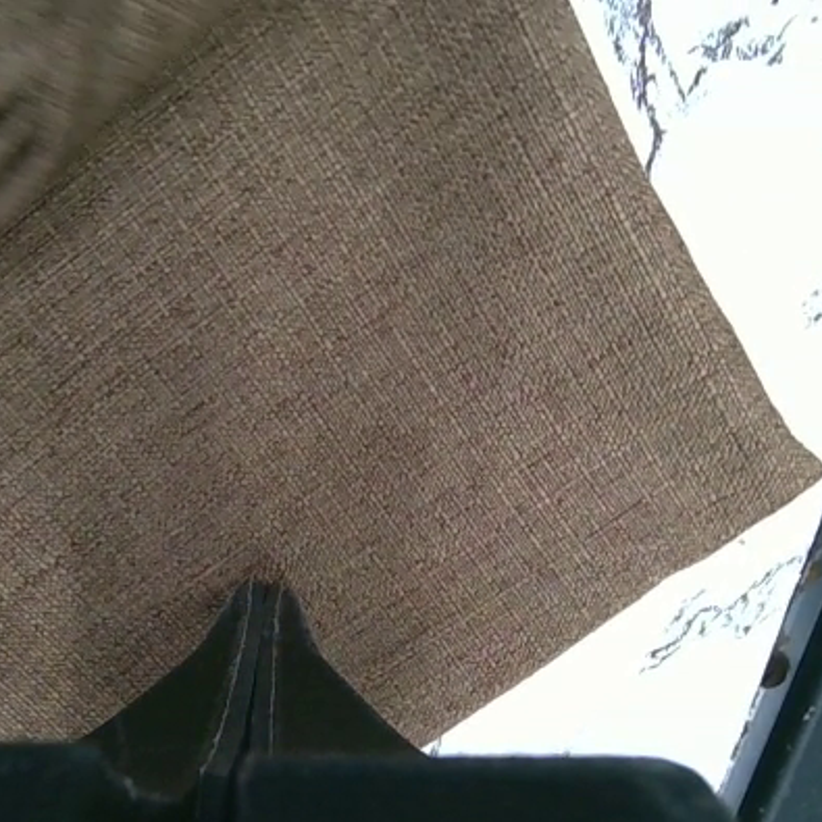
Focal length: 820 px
Question: State the distance between the gripper fingertips and the cloth at (358,327). A rough figure will do.
Answer: The distance from the fingertips to the cloth at (358,327) is 5cm.

